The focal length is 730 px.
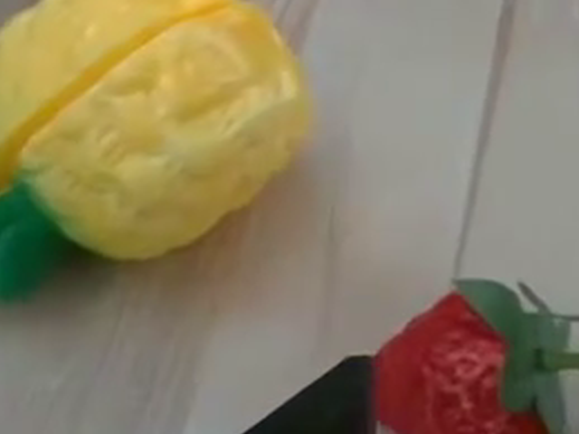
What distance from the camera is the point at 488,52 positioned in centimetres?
16.7

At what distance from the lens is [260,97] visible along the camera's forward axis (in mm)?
125

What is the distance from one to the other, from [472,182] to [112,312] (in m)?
0.08

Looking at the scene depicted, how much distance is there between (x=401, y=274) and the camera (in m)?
0.14

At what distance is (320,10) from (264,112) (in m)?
0.06

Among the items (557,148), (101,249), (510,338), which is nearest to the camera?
(510,338)

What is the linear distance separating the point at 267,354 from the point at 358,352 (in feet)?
0.06

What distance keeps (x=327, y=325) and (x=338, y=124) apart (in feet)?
0.15

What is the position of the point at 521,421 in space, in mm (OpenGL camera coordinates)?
(36, -32, -107)

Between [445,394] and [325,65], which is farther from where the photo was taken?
[325,65]

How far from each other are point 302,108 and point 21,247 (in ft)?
0.18

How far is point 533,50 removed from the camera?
0.17 m

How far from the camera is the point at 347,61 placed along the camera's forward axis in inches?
6.65

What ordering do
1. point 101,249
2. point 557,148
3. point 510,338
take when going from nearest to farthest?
point 510,338 < point 101,249 < point 557,148

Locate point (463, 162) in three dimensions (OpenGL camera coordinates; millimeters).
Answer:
(38, 12, -155)

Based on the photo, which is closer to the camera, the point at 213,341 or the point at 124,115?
the point at 124,115

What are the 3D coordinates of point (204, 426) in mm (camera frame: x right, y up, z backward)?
(-15, -38, -135)

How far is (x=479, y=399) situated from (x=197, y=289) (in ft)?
0.21

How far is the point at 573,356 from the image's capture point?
0.13 metres

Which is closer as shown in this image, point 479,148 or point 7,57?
point 7,57

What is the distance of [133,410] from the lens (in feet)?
0.45

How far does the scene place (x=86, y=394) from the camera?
14.0 cm

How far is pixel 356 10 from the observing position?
0.17 meters
